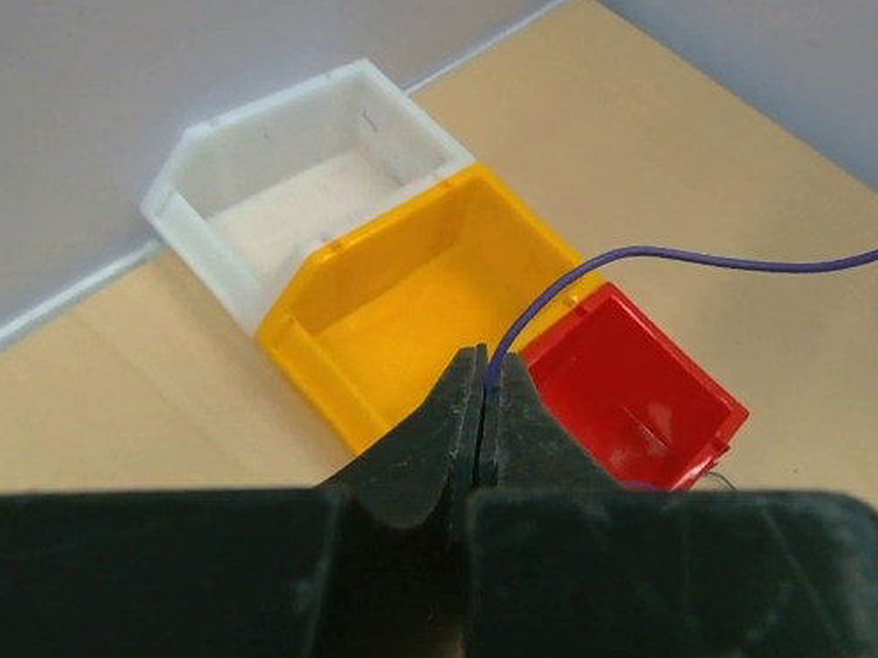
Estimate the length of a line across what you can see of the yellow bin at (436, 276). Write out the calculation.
True size ≈ 17.8 cm
Edge pixels: (300, 386), (519, 204)
Size in pixels = sqrt((519 - 300)^2 + (386 - 204)^2) = 285 px
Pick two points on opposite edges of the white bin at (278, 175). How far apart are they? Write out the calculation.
True size ≈ 18.9 cm
Edge pixels: (183, 259), (400, 91)
Size in pixels = sqrt((400 - 183)^2 + (259 - 91)^2) = 274 px
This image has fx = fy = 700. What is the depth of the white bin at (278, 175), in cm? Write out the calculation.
Depth = focal length * true size / size in pixels = 700 * 18.9 / 274 = 48.3 cm
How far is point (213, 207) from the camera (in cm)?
46.5
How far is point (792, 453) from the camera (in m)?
0.500
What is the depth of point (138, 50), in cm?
35.2
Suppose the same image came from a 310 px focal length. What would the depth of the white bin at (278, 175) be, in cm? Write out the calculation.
Depth = focal length * true size / size in pixels = 310 * 18.9 / 274 = 21.4 cm
